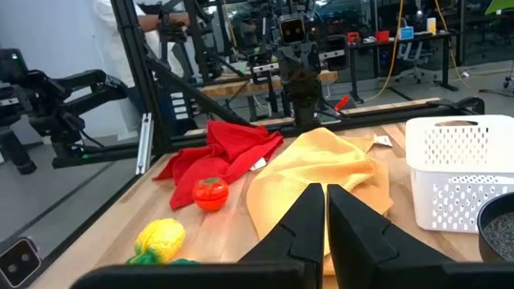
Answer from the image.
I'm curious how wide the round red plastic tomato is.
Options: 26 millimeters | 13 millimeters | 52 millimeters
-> 52 millimeters
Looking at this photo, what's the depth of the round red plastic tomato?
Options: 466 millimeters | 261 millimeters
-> 466 millimeters
